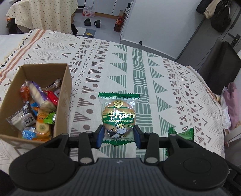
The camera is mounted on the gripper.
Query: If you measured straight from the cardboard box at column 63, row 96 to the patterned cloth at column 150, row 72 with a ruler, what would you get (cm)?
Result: 39.7 cm.
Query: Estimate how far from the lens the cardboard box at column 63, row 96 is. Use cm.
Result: 21.9 cm.
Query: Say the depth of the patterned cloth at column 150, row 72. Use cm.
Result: 49.0 cm.
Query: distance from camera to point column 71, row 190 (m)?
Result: 0.035 m.
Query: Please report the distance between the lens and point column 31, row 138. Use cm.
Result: 19.1 cm.
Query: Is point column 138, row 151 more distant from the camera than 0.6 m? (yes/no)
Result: No.
